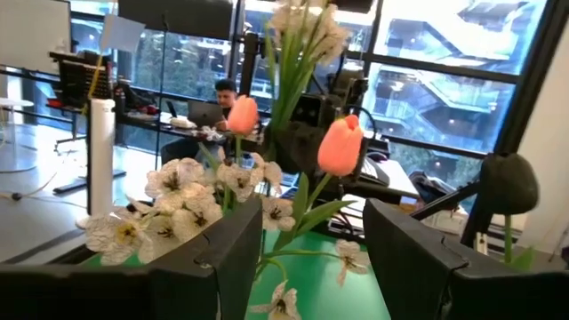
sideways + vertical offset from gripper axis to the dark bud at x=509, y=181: The gripper should go 14.7 cm to the right and 2.6 cm down.
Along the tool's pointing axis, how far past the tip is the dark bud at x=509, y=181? Approximately 8.9 cm.
